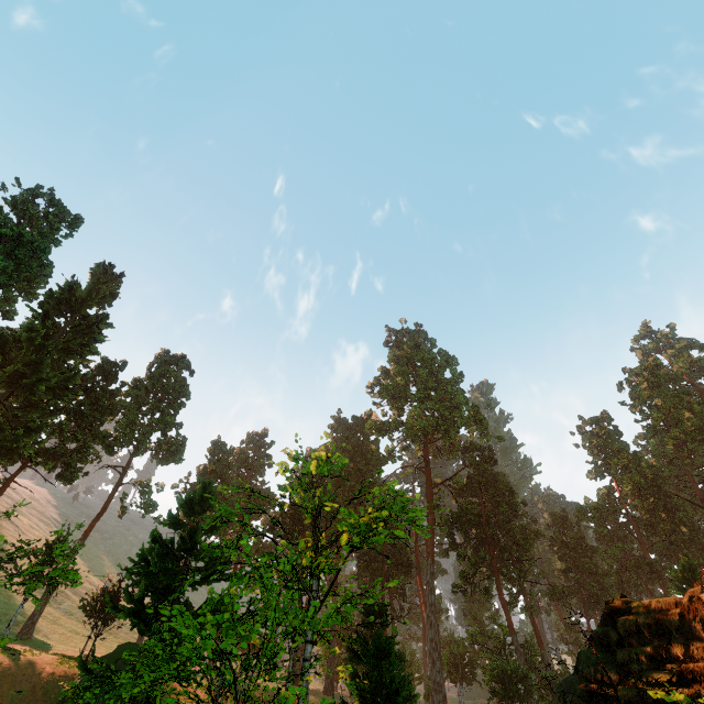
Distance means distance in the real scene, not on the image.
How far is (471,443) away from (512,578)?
17.4 metres

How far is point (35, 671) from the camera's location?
66.7ft

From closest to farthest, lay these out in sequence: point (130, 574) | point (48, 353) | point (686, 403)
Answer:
point (130, 574) < point (48, 353) < point (686, 403)

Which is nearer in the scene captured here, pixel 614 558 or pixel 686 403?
pixel 614 558

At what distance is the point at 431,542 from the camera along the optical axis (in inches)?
1768

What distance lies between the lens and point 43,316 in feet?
108

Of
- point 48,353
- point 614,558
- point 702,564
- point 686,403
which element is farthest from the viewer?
point 686,403

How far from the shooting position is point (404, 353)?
62625mm

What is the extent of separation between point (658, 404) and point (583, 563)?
25.5m

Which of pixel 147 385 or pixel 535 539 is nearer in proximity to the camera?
pixel 147 385

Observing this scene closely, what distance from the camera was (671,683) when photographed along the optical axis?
868cm

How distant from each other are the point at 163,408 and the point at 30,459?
1290 cm

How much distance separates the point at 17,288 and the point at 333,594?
4563 cm

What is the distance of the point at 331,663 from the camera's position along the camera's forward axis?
40.9m

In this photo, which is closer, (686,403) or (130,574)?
(130,574)

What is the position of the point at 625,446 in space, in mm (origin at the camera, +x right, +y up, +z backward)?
(42395, -14587, -54594)

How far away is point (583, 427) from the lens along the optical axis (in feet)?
192

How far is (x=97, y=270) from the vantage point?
128ft

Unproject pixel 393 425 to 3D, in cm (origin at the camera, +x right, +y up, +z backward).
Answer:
(604, -1072, -5156)

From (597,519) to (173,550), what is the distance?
177 feet

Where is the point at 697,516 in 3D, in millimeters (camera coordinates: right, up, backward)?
(53133, -25257, -54062)

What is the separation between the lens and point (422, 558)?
67.8m

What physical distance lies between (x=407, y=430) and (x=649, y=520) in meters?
32.5
